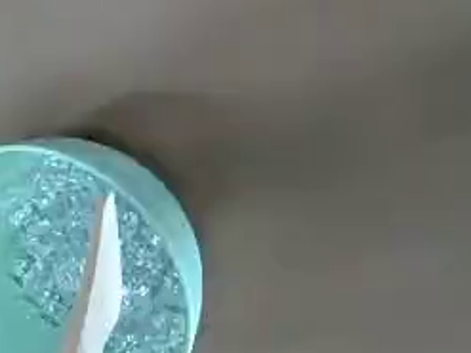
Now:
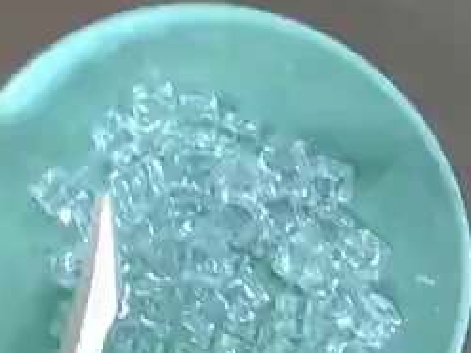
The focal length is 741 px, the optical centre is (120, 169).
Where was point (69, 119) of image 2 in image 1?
[10, 172]
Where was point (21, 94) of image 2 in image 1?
out of view
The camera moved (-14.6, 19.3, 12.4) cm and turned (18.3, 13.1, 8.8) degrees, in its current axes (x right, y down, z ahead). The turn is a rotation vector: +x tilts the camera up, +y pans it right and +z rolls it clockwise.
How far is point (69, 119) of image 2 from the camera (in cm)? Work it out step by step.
In image 1: (10, 172)
Lens distortion: small
Without the rotation = (10, 172) rotated by (-18.3, -13.1, -8.8) degrees = (-164, 460)
Disparity in y = 460 - 119 = 341 px
Pixels from centre = 460 - 169 = 291 px
Depth = (focal length × move down - pixels from centre × move ahead) / disparity = (741 × 19.3 - 291 × 12.4) / 341 = (14301.3 - 3608.4) / 341 = 10692.9 / 341 = 31.4 cm
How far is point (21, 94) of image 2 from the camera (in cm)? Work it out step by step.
In image 1: out of view, so can't triangulate
Depth ≈ 28.0 cm
